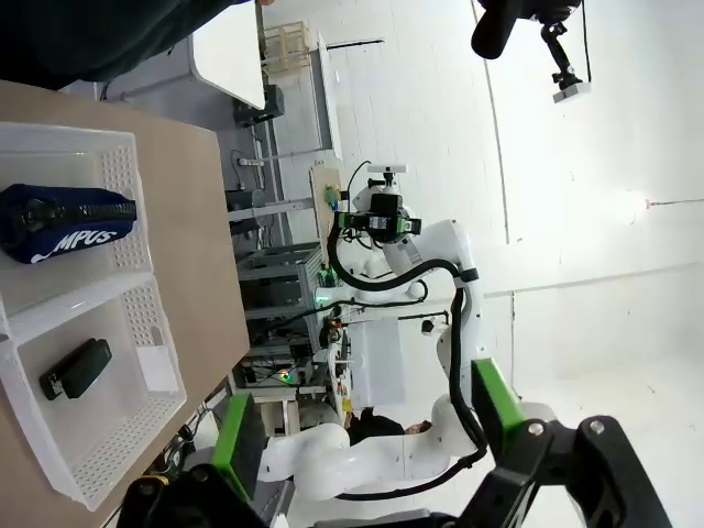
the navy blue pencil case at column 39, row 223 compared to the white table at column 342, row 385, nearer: the navy blue pencil case
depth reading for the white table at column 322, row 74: 117.7 in
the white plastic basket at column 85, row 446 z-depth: 16.3 in
